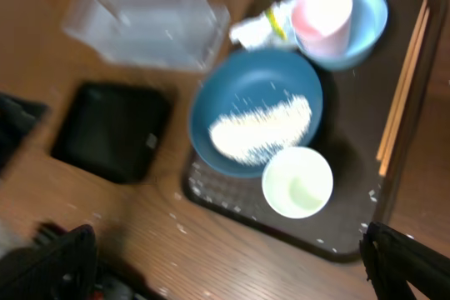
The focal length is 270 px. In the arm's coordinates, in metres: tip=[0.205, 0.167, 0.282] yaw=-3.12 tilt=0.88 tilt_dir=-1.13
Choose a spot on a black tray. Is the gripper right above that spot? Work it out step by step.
Black tray: pixel (326, 233)
Going straight down, the gripper lands at: (326, 249)
Offset right in the image ≈ 0.002 m
Offset up in the image ≈ 0.019 m
Image right, in the arm's axes = (cos(yaw), sin(yaw)) = (cos(-3.12), sin(-3.12)) = (-1.000, -0.022)
Image up, in the arm's axes = (-sin(yaw), cos(yaw)) = (0.022, -1.000)
Move = offset right · image right + offset up · image up = 0.002 · (-1.000, -0.022) + 0.019 · (0.022, -1.000) = (-0.002, -0.019) m
Goal = tip + move = (0.205, 0.167) + (-0.002, -0.019) = (0.203, 0.148) m
Distance to move = √((-0.002)² + (-0.019)²) = 0.019 m
Lined up (within 0.02 m)? 0.019 < 0.02, so yes
